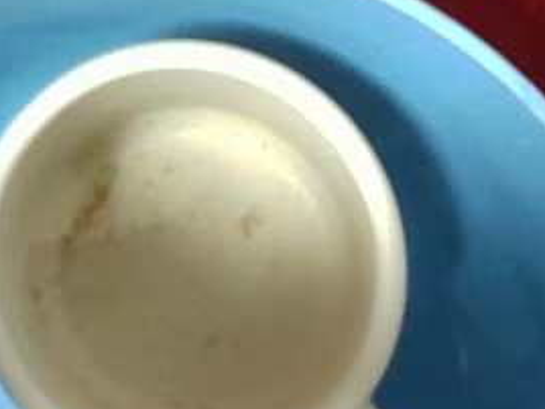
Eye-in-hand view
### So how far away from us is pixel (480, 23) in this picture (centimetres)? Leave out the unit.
17.9

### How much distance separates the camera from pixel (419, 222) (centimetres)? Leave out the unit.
17.2

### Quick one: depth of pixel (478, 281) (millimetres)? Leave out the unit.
168

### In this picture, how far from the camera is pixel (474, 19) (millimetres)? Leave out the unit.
179

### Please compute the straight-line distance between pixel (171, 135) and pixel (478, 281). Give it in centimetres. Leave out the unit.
4.5

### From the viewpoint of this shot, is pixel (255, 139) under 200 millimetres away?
Yes

